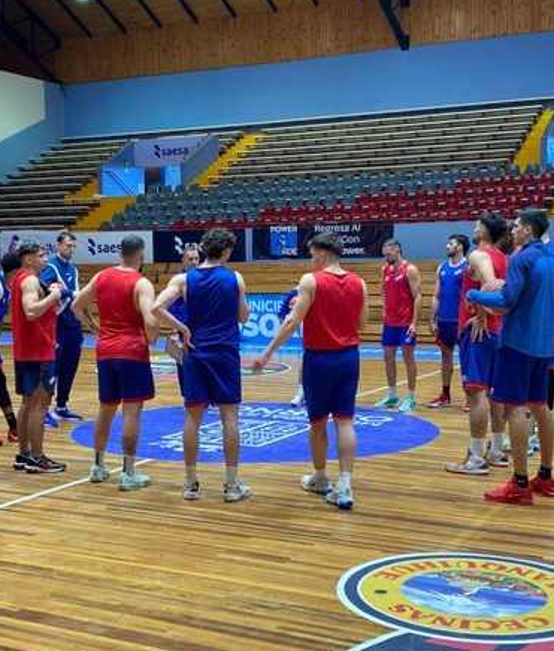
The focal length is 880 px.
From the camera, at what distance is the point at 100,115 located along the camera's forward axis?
27.8m

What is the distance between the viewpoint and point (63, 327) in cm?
828

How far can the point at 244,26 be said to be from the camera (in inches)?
986

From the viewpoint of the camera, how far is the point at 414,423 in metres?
8.18

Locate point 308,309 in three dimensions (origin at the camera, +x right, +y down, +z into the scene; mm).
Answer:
(185, -92, 5177)

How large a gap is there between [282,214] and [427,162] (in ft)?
14.1

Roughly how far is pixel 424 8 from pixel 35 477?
19.7m

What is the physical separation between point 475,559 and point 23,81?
2588 centimetres

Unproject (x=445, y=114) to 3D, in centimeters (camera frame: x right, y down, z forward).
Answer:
(448, -561, 2331)

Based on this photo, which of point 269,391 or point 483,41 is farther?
point 483,41

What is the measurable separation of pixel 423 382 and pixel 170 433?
4.40m

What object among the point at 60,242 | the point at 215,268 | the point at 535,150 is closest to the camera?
the point at 215,268

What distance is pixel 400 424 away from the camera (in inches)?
319

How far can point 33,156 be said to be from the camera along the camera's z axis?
27730 millimetres

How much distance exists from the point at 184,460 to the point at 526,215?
277cm

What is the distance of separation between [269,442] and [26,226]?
1753 cm

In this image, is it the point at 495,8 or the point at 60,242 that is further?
the point at 495,8

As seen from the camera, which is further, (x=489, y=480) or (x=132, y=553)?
(x=489, y=480)

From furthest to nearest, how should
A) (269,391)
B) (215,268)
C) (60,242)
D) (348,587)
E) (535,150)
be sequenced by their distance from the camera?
(535,150) > (269,391) > (60,242) > (215,268) > (348,587)

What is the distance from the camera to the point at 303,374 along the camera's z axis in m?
5.40

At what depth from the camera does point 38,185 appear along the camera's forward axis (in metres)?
25.9

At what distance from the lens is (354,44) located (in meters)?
23.7

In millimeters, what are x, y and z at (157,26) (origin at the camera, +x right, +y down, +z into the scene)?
(-3547, -8885, 26134)
